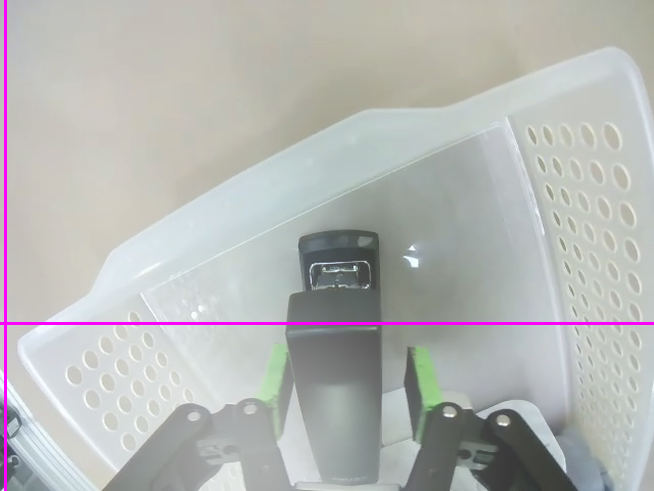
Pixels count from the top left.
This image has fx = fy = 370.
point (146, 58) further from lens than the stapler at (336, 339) yes
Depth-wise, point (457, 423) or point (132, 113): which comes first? point (457, 423)
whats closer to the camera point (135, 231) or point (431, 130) point (431, 130)
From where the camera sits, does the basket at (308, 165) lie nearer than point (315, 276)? no
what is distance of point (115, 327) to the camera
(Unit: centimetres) 15.0
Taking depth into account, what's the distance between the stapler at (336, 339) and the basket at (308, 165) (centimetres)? 7.7
